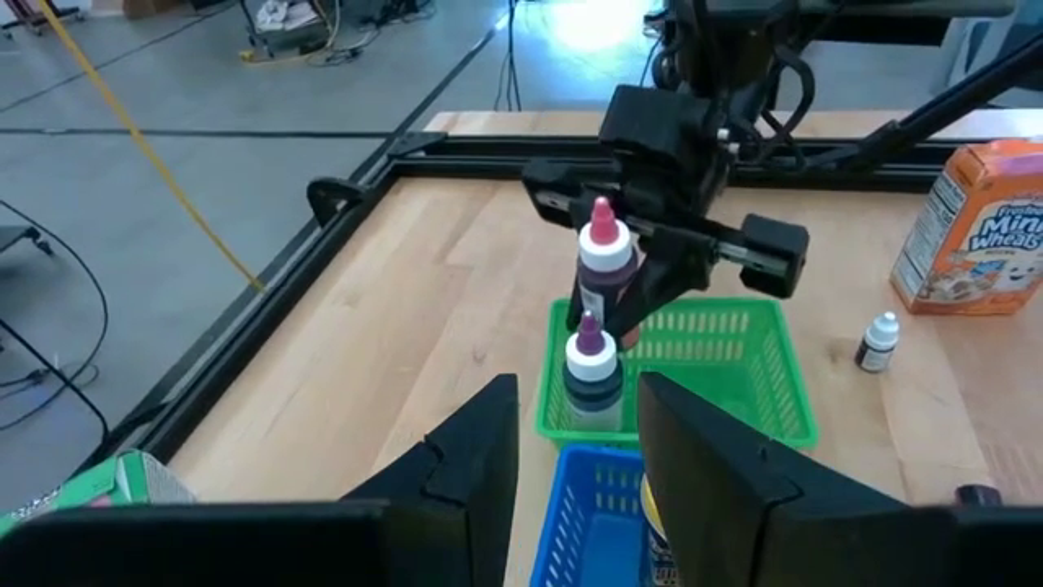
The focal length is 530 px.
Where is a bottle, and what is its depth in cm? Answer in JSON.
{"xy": [592, 372], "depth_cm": 27.8}
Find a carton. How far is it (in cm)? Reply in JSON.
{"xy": [968, 268], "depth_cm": 35.8}
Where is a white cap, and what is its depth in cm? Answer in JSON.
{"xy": [882, 333], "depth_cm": 34.5}
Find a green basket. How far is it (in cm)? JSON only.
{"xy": [714, 343], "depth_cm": 37.0}
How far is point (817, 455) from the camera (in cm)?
32.5
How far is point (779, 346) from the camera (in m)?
0.323
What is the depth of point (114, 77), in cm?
411.2
